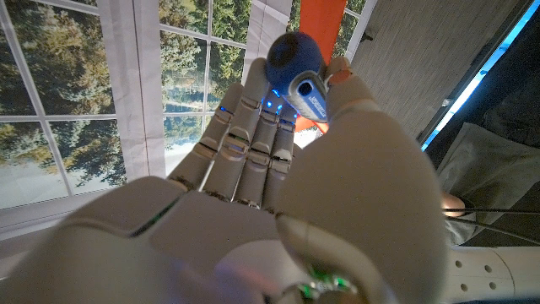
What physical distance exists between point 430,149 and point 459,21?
858mm

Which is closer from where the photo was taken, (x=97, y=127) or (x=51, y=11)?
(x=51, y=11)

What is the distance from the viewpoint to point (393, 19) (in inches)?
63.00

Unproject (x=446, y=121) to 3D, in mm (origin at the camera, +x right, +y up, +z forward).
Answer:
(1357, 270, 1466)

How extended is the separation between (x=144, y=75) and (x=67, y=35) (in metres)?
0.128

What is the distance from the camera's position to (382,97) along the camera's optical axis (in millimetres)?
1774

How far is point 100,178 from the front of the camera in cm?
50.4

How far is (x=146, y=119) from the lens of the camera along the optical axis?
1.643 feet

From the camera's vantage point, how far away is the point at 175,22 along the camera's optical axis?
17.00 inches

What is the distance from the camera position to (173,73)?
1.590 feet

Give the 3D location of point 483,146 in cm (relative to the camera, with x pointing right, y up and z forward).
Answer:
(112.6, 5.9, 100.6)

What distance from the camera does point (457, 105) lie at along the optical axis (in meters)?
1.408

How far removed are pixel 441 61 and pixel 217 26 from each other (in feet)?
5.753

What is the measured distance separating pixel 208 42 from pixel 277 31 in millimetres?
240

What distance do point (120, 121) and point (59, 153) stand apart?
5.34 inches

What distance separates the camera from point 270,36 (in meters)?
0.610

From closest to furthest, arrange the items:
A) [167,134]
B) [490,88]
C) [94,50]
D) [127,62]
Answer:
[94,50]
[127,62]
[167,134]
[490,88]

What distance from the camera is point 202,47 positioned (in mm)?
494

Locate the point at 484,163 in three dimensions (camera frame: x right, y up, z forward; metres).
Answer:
(1.133, -0.024, 1.005)

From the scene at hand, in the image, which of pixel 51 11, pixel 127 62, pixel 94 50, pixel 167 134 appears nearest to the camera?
pixel 51 11

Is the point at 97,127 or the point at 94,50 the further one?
the point at 97,127

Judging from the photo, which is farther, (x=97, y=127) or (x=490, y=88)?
(x=490, y=88)

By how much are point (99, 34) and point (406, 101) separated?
1990 mm
